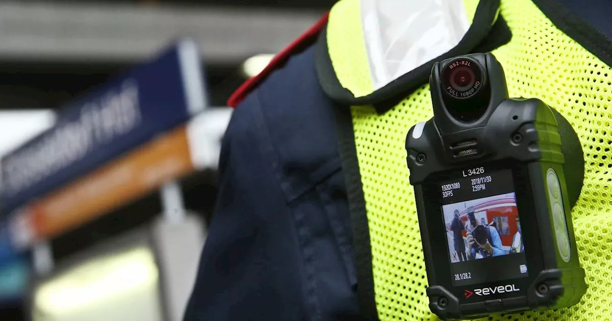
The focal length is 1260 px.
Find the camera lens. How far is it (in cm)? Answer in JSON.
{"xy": [462, 78], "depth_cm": 46.6}
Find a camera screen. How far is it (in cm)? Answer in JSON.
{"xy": [482, 227], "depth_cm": 46.9}
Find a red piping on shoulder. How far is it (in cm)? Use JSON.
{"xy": [279, 61], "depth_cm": 61.0}
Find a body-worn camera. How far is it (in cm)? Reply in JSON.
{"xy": [494, 196], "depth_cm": 46.5}
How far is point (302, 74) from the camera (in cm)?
57.4
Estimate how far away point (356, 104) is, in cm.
53.4
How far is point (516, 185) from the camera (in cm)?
45.9
